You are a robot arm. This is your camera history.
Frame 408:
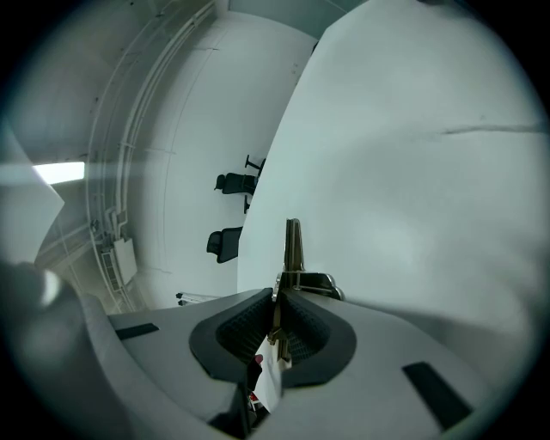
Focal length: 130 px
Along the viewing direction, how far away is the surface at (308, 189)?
0.17 metres.

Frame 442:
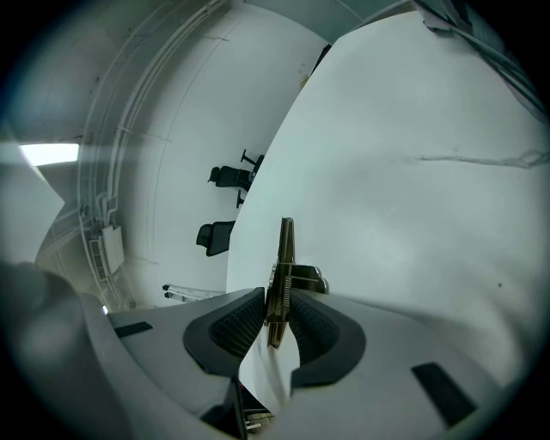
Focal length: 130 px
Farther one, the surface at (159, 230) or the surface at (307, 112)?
The surface at (159, 230).

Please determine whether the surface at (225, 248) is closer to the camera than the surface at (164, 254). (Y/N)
Y.

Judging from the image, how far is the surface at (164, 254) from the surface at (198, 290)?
1.22 metres.

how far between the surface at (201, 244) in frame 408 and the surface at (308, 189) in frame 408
2.76 metres.

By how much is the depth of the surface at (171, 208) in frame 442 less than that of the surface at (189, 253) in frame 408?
0.36 metres.

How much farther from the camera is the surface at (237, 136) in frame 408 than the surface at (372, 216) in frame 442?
1.95 metres.

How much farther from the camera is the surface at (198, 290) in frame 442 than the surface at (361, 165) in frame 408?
2.64 metres.

